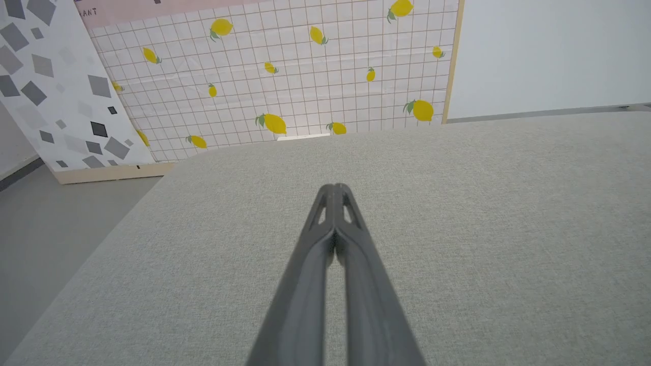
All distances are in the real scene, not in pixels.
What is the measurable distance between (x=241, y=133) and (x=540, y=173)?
958mm

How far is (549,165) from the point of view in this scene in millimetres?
327

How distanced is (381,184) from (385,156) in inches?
3.01

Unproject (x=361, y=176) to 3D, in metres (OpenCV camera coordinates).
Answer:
(0.052, 0.003, 0.347)

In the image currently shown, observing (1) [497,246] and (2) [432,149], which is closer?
(1) [497,246]

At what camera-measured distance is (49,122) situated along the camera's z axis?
980 mm

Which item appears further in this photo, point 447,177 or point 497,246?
point 447,177

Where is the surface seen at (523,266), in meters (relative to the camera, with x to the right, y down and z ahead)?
(0.180, 0.084, 0.217)

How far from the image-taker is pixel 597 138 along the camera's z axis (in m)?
0.378

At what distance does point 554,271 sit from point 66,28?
1357mm

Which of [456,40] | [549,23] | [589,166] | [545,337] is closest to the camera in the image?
[545,337]

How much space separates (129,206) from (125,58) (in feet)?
1.873

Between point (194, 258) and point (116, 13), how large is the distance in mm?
964

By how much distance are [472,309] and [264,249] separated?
0.653ft

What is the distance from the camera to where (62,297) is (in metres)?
0.258

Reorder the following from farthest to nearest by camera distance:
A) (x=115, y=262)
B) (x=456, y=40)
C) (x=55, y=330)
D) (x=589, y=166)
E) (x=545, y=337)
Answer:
1. (x=456, y=40)
2. (x=589, y=166)
3. (x=115, y=262)
4. (x=55, y=330)
5. (x=545, y=337)

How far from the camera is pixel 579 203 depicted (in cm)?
26.6

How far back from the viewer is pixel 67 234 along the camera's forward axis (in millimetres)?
903

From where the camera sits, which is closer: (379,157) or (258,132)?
(379,157)

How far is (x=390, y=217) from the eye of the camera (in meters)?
0.278

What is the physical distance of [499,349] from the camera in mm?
174

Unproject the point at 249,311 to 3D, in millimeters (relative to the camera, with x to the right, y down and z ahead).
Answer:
(-66, 121, 215)

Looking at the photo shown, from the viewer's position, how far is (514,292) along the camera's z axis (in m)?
0.201
